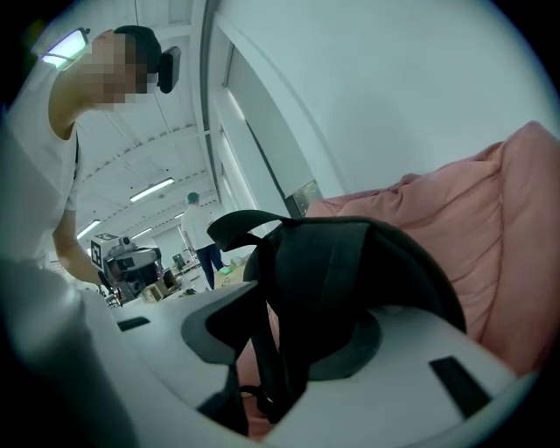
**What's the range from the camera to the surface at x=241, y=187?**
1997 millimeters

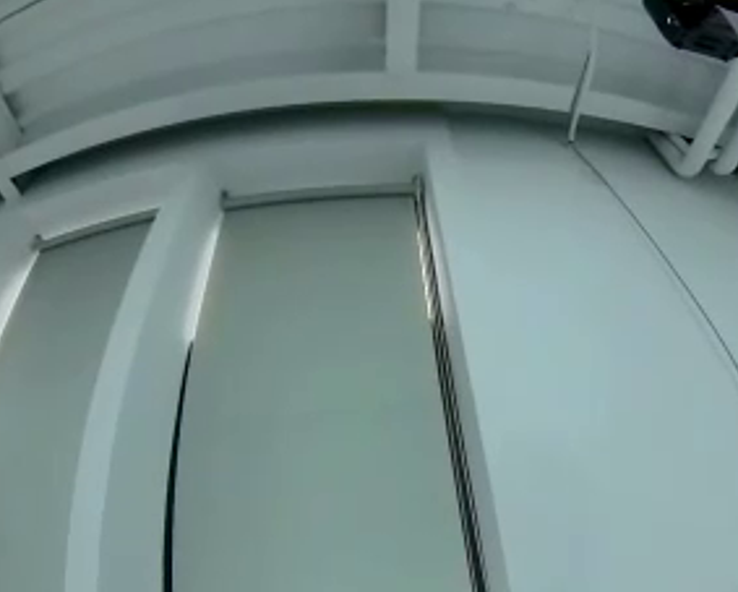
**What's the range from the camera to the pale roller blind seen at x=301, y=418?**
987 millimeters

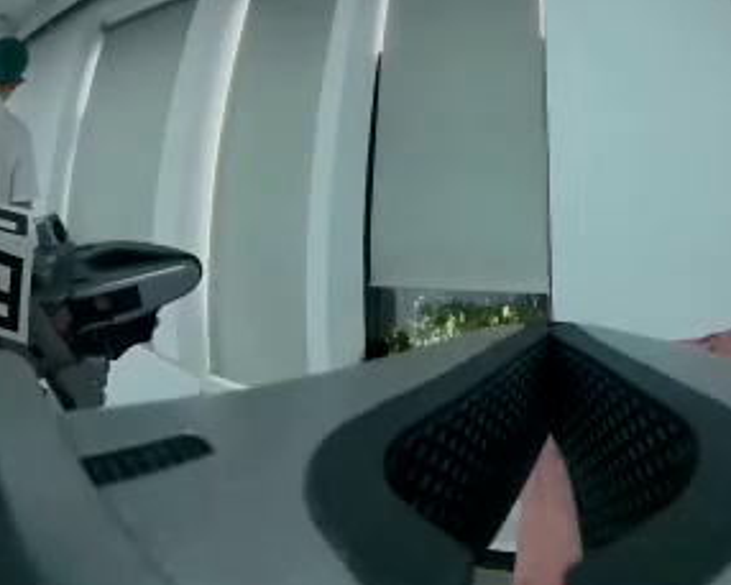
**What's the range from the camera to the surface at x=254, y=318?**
1926 millimeters

